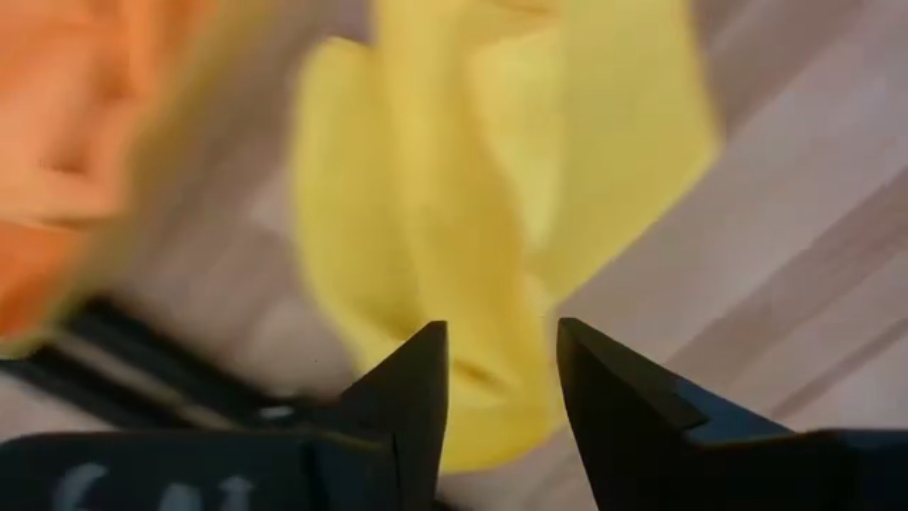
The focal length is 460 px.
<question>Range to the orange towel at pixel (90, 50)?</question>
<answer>18.8 centimeters</answer>
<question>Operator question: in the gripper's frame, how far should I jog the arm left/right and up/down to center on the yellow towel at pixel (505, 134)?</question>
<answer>Right 1.4 centimeters, up 3.6 centimeters</answer>
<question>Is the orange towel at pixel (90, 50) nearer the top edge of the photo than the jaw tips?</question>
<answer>Yes</answer>
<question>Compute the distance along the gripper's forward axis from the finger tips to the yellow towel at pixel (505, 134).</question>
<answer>14.5 centimeters</answer>
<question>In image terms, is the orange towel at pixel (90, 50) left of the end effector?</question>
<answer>Yes</answer>
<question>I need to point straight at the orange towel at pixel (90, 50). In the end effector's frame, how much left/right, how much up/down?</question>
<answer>Left 16.2 centimeters, up 7.3 centimeters</answer>
